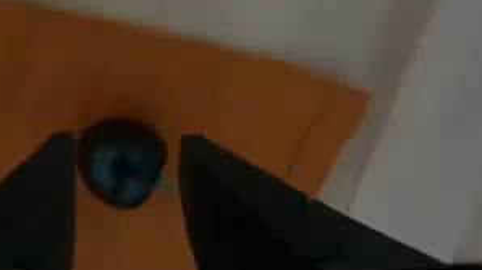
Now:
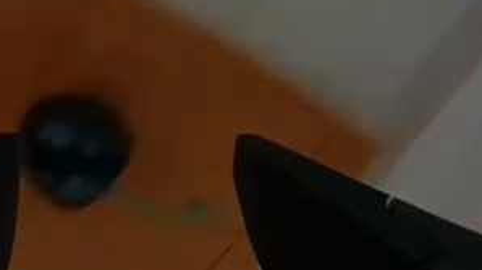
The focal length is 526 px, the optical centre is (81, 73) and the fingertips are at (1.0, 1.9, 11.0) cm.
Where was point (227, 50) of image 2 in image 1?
[223, 51]
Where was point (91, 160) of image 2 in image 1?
[138, 165]
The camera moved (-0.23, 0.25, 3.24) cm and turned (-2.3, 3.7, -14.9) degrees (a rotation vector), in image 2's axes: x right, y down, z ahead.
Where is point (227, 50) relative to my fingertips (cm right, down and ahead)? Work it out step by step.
Same point in image 1: (223, 51)
Lens distortion: small
Corrected for the turn = (223, 51) rotated by (2.3, -3.7, 14.9) degrees = (191, 63)
Disparity in x = 191 − 227 = -36 px
Pixels from centre = 191 − 81 = 110 px
Depth = (focal length × move right − pixels from centre × move ahead) / disparity = (526 × (-0.23) − 110 × 3.24) / (-36) = (-120.98 − 356.4) / (-36) = -477.38 / (-36) = 13.3 cm
Right of the camera = (x − centre x) × depth / focal length = (227 − 81) × 13.3 / 526 = 3.7 cm
Down from the camera = (y − centre y) × depth / focal length = (50 − 73) × 13.3 / 526 = -0.6 cm
From the fingertips = (right, down, depth) − fingertips = (3.7, -0.6, 13.3) − (1.0, 1.9, 11.0) = (2.7, -2.5, 2.3) cm
Between the fingers? no
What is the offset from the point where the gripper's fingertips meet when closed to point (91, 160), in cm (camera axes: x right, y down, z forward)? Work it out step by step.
Same point in image 1: (138, 165)
Lens distortion: small, but the point shifts too little to triangulate reliably
Estimated depth ≈ 12.5 cm
Right of the camera = (x − centre x) × depth / focal length = (91 − 81) × 12.5 / 526 = 0.2 cm
Down from the camera = (y − centre y) × depth / focal length = (160 − 73) × 12.5 / 526 = 2.1 cm
From the fingertips = (right, down, depth) − fingertips = (0.2, 2.1, 12.5) − (1.0, 1.9, 11.0) = (-0.8, 0.2, 1.5) cm
Between the fingers? maybe
